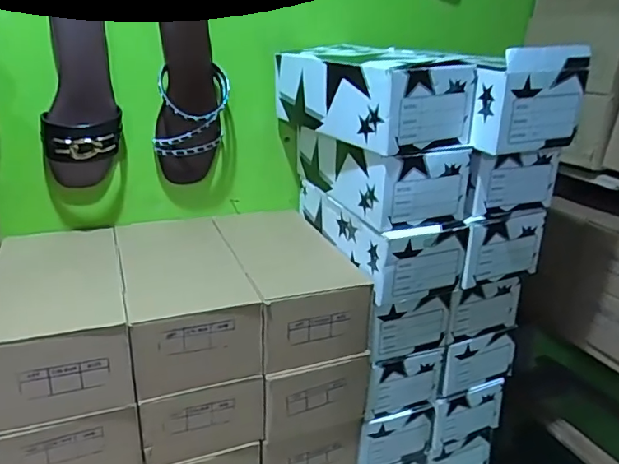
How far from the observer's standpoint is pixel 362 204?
24.87 inches

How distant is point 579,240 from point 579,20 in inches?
13.78

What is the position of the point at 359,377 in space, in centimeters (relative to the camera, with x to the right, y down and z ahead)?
(6.4, 18.5, 66.4)

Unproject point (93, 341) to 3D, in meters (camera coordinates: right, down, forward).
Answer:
(-0.213, 0.108, 0.512)

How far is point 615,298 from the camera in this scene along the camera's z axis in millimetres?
795

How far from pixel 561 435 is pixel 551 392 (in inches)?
13.62

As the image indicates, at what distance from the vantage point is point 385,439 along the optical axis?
29.12 inches

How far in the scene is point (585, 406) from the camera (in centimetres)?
117.8

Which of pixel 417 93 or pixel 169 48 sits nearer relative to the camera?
pixel 417 93

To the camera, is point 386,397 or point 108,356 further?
point 386,397

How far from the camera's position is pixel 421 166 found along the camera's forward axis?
1.947 feet

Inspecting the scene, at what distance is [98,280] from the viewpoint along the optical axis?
597mm

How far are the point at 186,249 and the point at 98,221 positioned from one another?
0.160 m

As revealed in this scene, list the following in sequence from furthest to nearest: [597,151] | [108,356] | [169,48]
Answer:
[597,151] → [169,48] → [108,356]

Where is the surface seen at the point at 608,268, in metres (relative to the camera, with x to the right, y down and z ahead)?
(0.461, 0.056, 0.802)

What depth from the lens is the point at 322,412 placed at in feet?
2.172

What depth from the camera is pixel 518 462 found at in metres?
1.166

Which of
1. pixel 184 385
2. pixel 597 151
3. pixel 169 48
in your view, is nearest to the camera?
pixel 184 385

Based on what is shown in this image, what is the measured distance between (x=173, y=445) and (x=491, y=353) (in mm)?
460

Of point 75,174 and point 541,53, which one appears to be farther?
point 75,174

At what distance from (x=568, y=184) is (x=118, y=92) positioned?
73.8 centimetres

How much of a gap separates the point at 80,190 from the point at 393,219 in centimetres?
43.3

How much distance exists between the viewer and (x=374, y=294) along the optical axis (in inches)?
24.78
